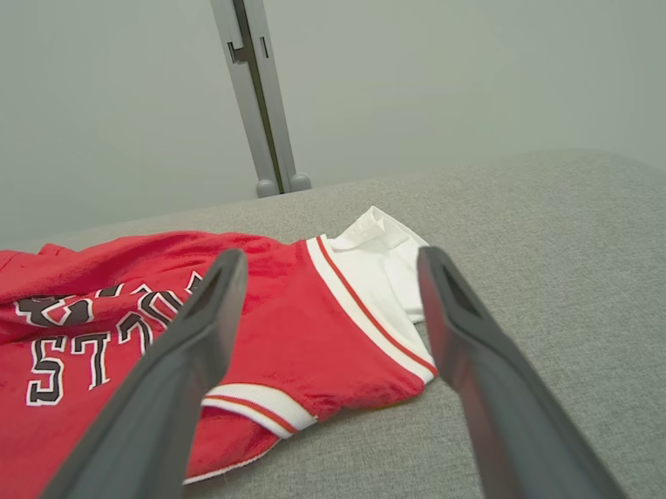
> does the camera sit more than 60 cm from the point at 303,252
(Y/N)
N
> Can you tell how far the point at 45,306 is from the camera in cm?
Approximately 29.6 cm
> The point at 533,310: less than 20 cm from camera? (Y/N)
N
